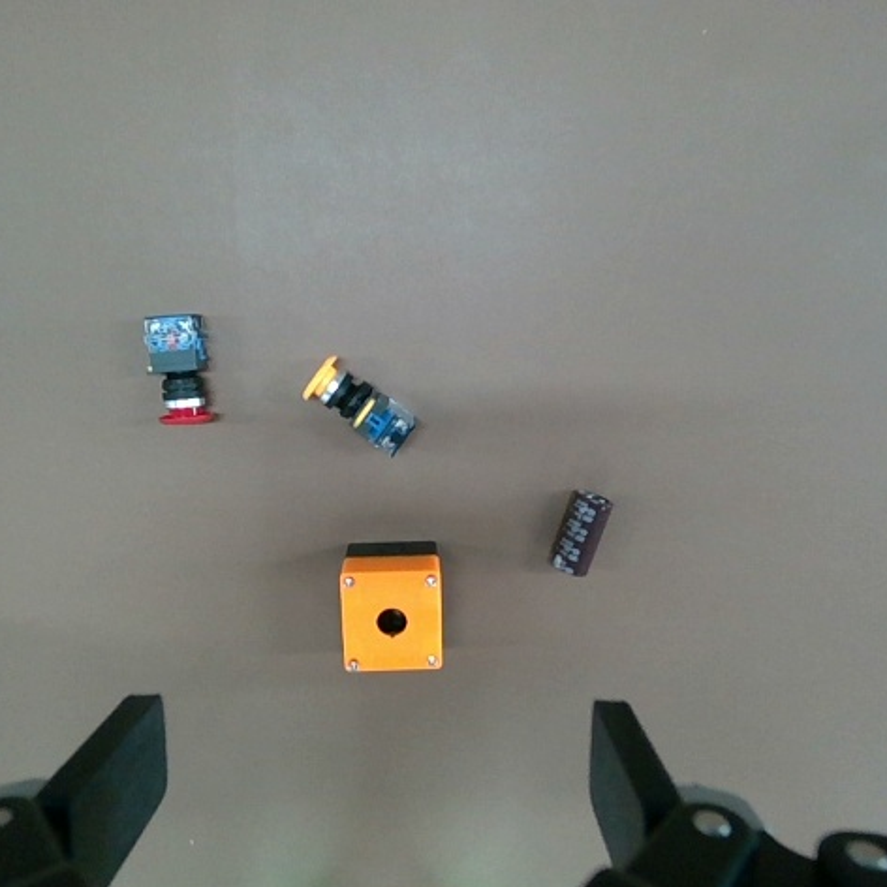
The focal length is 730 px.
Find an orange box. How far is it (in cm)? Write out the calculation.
Position in the image: (393, 630)
Endpoints: (389, 544), (393, 670)
Size in the image = √((393 - 389)² + (670 - 544)²) = 126 px
True size ≈ 9.4 cm
Distance from the camera = focal length × true size / size in the image = 730 × 9.4 / 126 = 54.5 cm
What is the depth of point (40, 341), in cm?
53.1
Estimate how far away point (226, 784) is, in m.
0.63
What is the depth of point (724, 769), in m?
0.64
